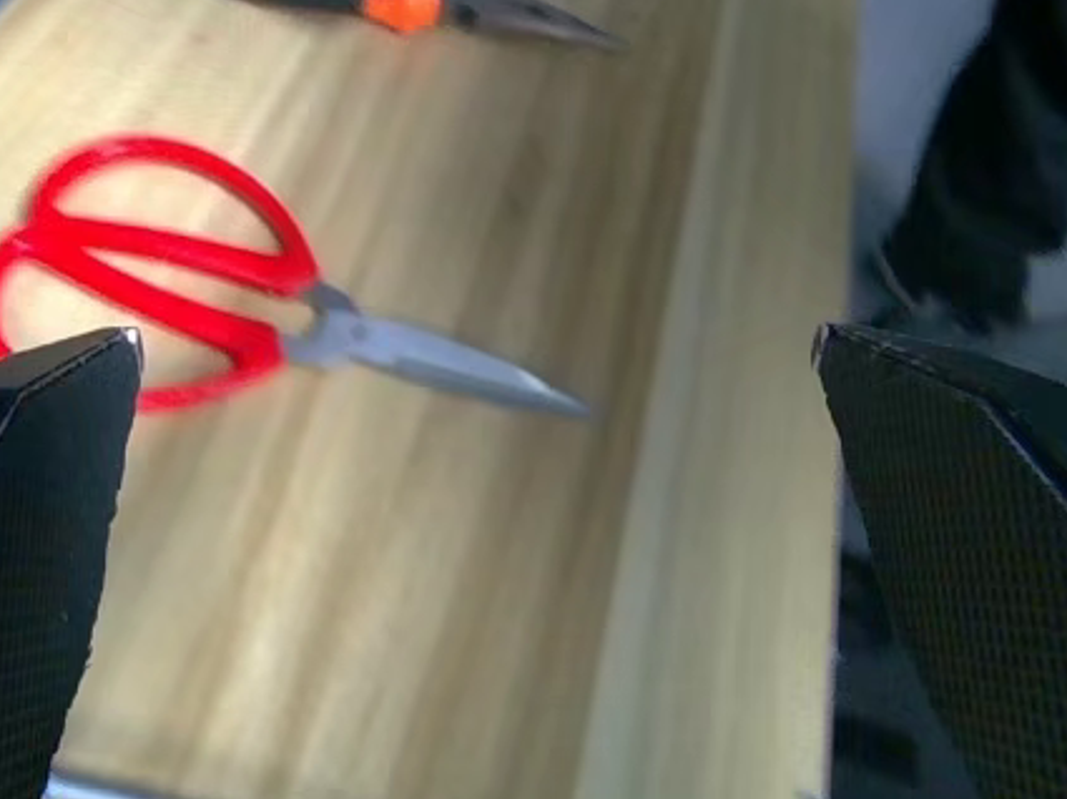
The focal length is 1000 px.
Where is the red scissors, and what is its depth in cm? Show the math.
Pixel: (64, 242)
Endpoints: (20, 228), (582, 415)
Size in the image = sqrt((582 - 20)**2 + (415 - 228)**2) = 592 px
Actual size ~ 15.9 cm
Depth = focal length * actual size / size in the image = 1000 * 15.9 / 592 = 26.9 cm
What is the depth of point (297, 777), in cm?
20.0
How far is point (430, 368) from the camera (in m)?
0.257
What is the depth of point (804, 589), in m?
0.233
